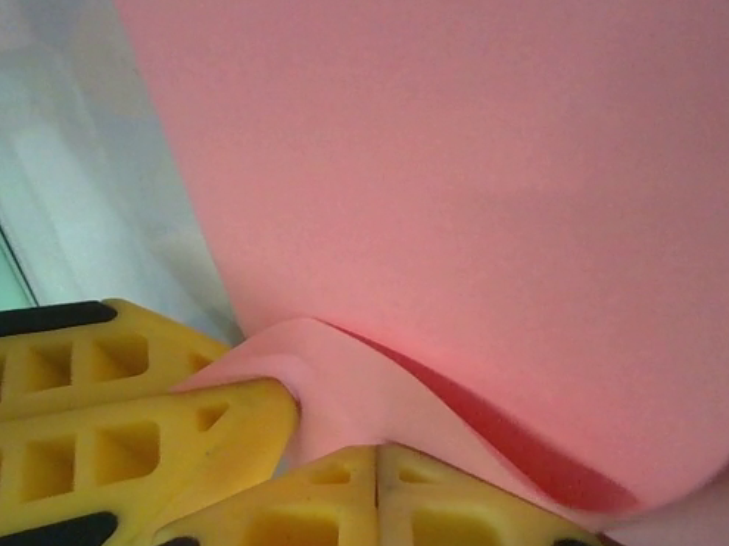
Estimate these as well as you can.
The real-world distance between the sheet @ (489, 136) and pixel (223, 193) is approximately 61 mm.
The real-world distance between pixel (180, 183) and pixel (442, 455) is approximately 75 mm.
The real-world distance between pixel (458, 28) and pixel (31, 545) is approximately 91 mm.
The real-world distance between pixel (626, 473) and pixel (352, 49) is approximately 53 mm.
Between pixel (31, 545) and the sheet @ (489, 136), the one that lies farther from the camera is pixel (31, 545).
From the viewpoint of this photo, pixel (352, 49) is 63 mm away.
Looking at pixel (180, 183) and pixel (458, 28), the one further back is pixel (180, 183).
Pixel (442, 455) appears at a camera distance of 79 mm.
